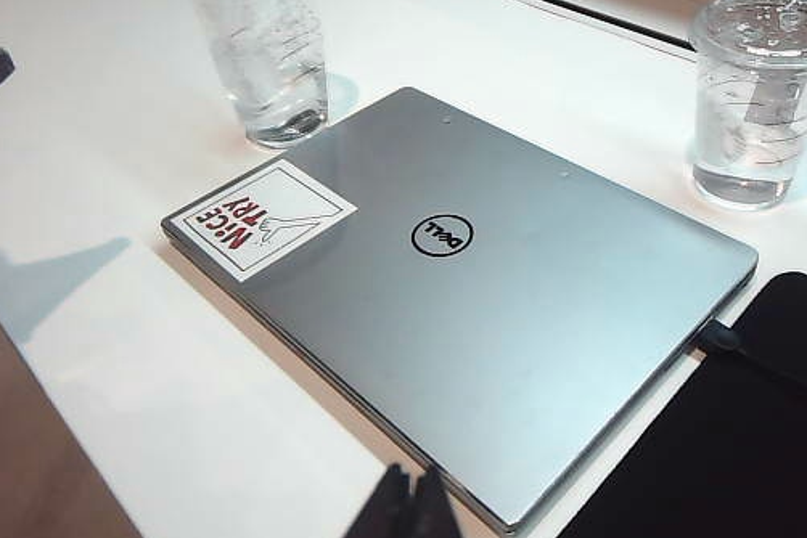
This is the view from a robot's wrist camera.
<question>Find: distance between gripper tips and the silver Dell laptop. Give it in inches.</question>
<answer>The gap from the gripper tips to the silver Dell laptop is around 13.1 in.</answer>
